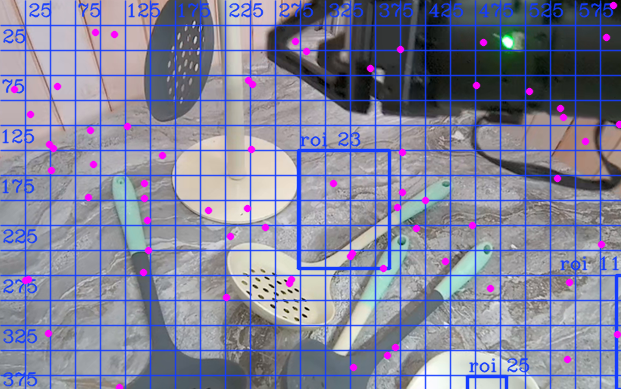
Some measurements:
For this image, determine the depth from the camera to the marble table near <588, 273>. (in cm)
Maybe 46.0 cm.

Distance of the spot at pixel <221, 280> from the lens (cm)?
The camera is 40.3 cm from the spot at pixel <221, 280>.

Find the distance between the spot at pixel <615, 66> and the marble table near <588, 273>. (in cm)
It comes to 35.6 cm.

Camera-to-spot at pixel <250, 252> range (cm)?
I'd estimate 40.0 cm.

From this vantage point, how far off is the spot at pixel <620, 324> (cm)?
41.6 cm, roughly.

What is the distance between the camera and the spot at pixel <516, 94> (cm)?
It's roughly 20.6 cm from the lens.

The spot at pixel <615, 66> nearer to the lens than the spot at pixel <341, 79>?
Yes

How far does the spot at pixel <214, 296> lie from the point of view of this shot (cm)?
Looks like 39.0 cm.

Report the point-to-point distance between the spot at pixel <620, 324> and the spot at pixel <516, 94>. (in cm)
Just about 34.2 cm.

